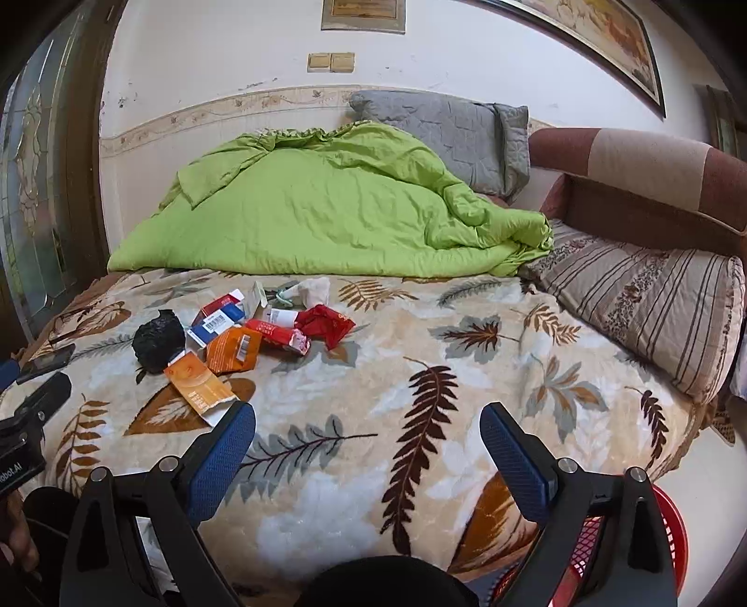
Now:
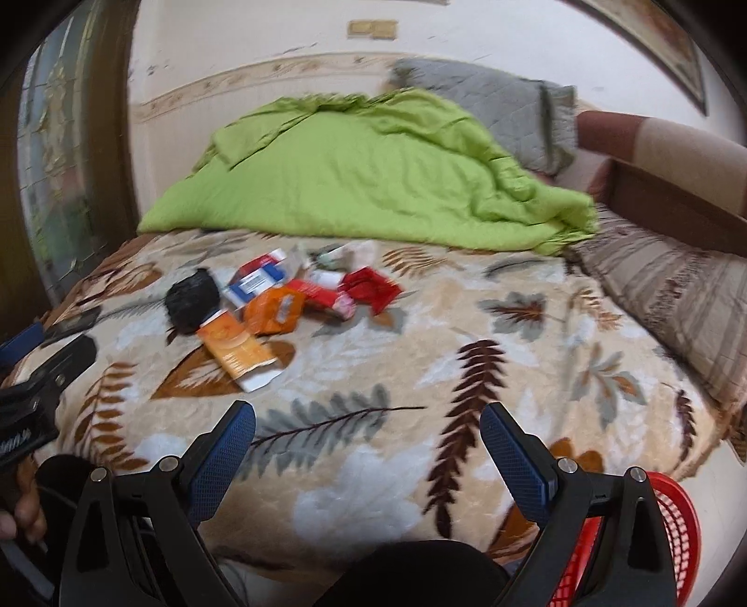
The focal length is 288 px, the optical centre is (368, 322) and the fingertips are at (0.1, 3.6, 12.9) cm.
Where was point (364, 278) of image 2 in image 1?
[318, 314]
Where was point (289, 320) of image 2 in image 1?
[248, 358]
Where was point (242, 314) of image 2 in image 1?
[205, 353]
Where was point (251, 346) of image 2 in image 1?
[214, 384]
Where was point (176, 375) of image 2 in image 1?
[146, 412]
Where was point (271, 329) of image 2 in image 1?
[232, 367]
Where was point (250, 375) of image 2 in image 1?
[213, 411]
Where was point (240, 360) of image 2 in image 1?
[204, 398]
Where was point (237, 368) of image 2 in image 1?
[201, 405]
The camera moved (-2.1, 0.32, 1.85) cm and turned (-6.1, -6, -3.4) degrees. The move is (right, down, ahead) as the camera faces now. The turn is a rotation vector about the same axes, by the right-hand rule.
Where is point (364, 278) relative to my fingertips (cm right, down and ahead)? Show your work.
In image 1: (318, 314)
Lens distortion: too large to triangulate
Depth by eye ≈ 37.6 cm
Right of the camera ≈ -0.5 cm
Down from the camera ≈ -5.9 cm
Offset = (right, down, depth) − fingertips = (-0.5, -5.9, 37.6) − (0.1, 3.6, 12.9) = (-0.6, -9.5, 24.7) cm
Between the fingers? no
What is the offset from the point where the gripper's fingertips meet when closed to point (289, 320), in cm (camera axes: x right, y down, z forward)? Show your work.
In image 1: (248, 358)
Lens distortion: small
Without the rotation = (248, 358) rotated by (6.1, 6, 3.4) degrees = (282, 320)
Parallax in x = 282 − 289 = -7 px, too small to triangulate
Depth by eye ≈ 33.1 cm
Right of the camera ≈ -9.4 cm
Down from the camera ≈ -0.3 cm
Offset = (right, down, depth) − fingertips = (-9.4, -0.3, 33.1) − (0.1, 3.6, 12.9) = (-9.5, -3.9, 20.2) cm
Between the fingers? no
